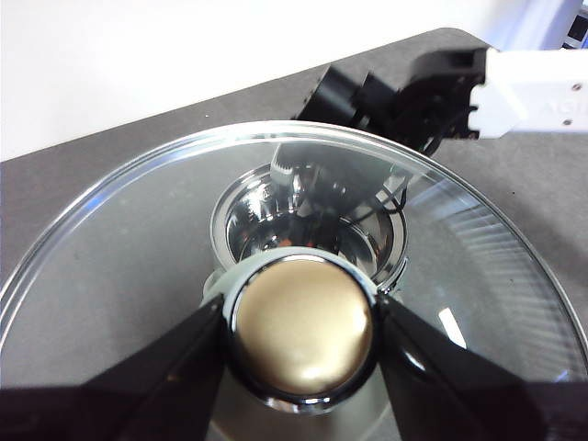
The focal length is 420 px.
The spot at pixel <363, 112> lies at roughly 37 cm from the camera.
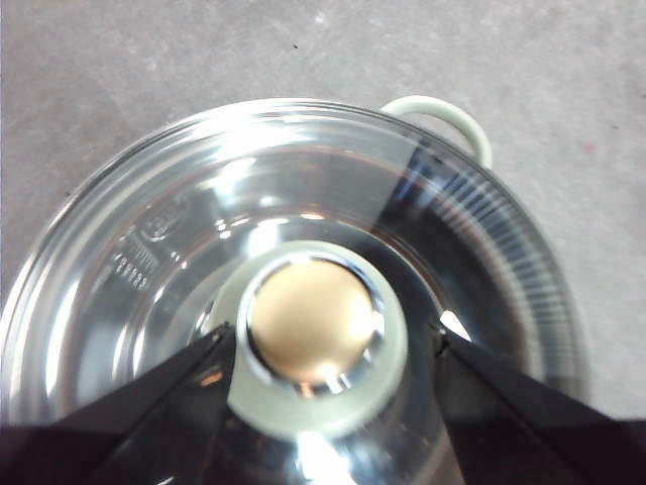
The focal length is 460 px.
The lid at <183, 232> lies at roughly 24 cm from the camera.
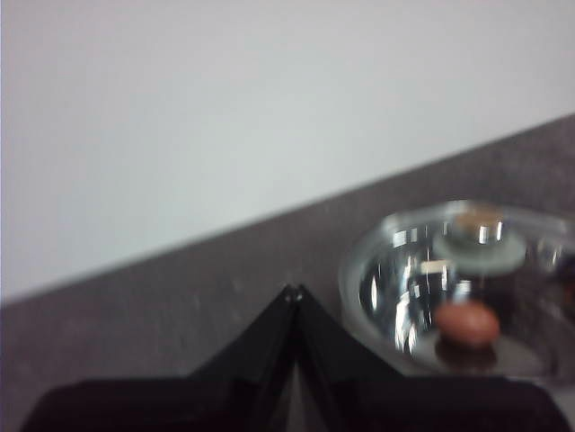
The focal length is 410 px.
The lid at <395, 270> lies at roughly 44 cm from the camera.
